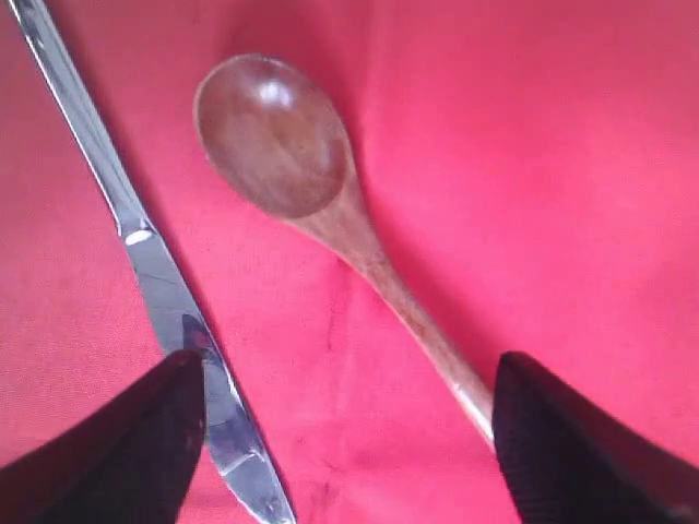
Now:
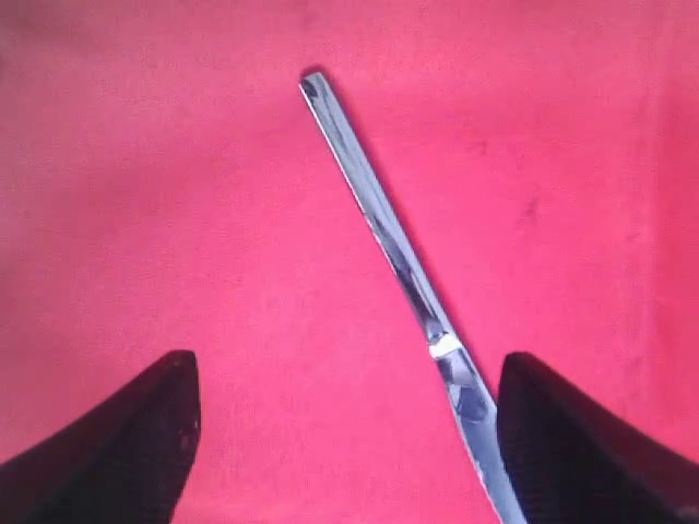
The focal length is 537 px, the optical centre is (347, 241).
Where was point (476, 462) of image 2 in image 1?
hidden
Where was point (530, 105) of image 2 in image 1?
out of view
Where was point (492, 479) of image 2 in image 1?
hidden
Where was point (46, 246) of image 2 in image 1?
out of view
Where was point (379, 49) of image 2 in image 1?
out of view
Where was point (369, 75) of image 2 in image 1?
out of view
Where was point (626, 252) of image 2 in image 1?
[350, 144]
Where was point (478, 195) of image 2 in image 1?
[186, 71]
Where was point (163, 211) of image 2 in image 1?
out of view
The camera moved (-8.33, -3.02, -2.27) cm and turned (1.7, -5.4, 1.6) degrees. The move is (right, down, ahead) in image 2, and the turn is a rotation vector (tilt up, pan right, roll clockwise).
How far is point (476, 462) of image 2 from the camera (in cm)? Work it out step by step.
Match in image 1: hidden, so can't triangulate
Depth ≈ 18.9 cm
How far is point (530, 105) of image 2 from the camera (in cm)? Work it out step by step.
Match in image 1: out of view, so can't triangulate
Depth ≈ 19.9 cm
